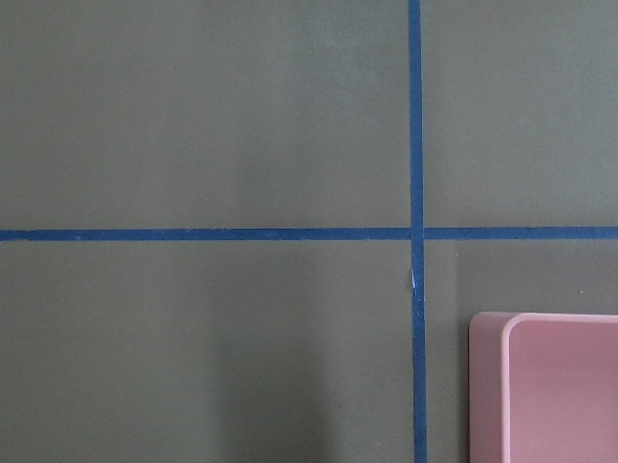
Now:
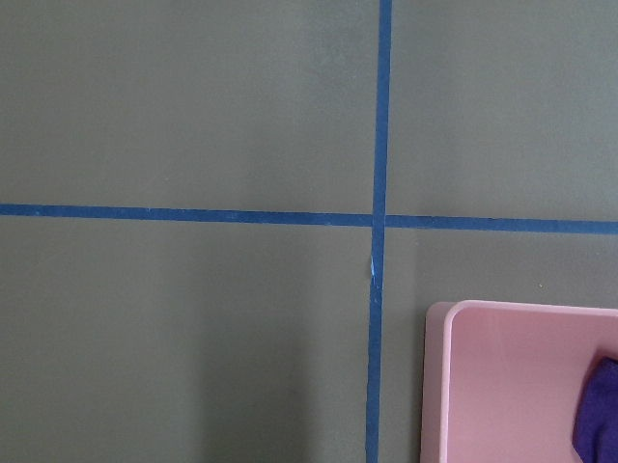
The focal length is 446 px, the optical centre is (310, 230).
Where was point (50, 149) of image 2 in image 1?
[89, 174]
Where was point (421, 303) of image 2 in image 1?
[463, 313]
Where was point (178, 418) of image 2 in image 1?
[226, 436]
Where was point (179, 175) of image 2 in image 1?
[217, 195]
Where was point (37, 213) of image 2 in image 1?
[78, 238]
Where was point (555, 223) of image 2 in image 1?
[593, 229]
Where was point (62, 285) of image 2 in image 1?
[105, 308]
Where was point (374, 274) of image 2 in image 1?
[415, 287]
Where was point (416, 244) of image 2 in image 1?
[456, 255]
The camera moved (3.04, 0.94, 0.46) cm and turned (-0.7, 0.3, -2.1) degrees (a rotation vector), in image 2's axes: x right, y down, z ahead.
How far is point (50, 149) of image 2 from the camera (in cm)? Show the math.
In image 1: (89, 174)
Lens distortion: small
Without the rotation = (89, 174) rotated by (0.7, -0.3, 2.1) degrees = (88, 160)
Disparity in x = 88 − 50 = 38 px
Pixels from centre = 88 − 310 = -222 px
Depth = (focal length × move right − pixels from centre × move ahead) ÷ disparity = (446 × 3.04 − (-222) × 0.46) ÷ 38 = (1355.84 − (-102.12)) ÷ 38 = 1457.96 ÷ 38 = 38.4 cm
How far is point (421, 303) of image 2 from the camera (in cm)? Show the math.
In image 1: (463, 313)
Lens distortion: small
Without the rotation = (463, 313) rotated by (0.7, -0.3, 2.1) degrees = (457, 313)
Disparity in x = 457 − 421 = 36 px
Pixels from centre = 457 − 310 = 147 px
Depth = (focal length × move right − pixels from centre × move ahead) ÷ disparity = (446 × 3.04 − 147 × 0.46) ÷ 36 = (1355.84 − 67.62) ÷ 36 = 1288.22 ÷ 36 = 35.8 cm
